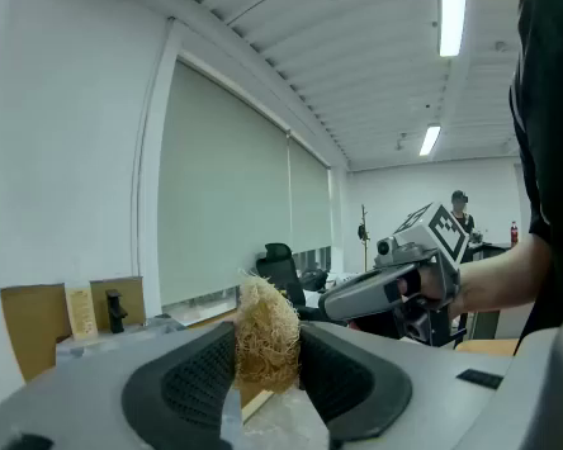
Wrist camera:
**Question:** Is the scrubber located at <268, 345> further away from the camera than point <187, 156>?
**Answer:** Nope.

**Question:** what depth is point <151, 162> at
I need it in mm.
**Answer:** About 828 millimetres.

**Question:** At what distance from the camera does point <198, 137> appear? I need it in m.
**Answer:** About 1.322 metres.

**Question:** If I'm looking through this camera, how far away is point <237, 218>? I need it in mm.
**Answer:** About 1662 millimetres.

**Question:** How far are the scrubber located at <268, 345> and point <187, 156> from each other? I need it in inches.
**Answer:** About 56.6 inches.

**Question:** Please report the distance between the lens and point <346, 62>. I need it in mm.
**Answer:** About 1642 millimetres.

